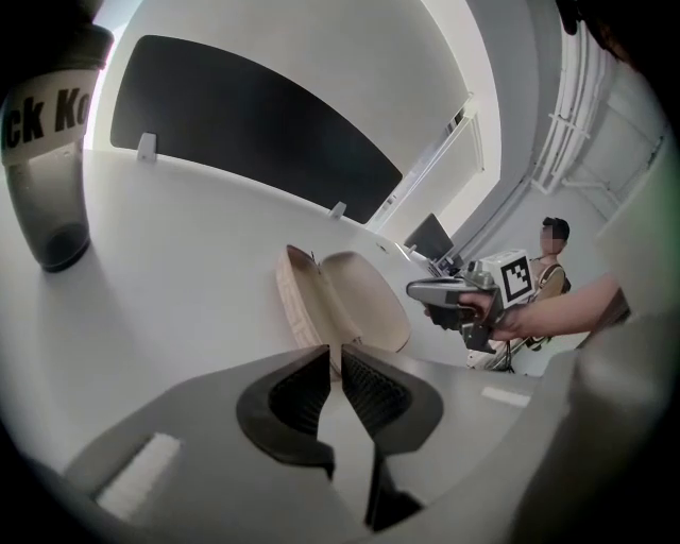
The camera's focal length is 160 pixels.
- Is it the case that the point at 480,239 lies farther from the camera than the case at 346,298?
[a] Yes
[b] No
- a
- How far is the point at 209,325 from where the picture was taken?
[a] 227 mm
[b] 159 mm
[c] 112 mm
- c
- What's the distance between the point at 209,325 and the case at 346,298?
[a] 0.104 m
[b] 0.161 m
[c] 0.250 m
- b
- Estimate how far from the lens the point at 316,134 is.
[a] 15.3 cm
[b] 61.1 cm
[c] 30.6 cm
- c
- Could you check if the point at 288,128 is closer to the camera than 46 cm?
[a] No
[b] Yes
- b
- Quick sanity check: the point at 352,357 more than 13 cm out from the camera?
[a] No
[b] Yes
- a
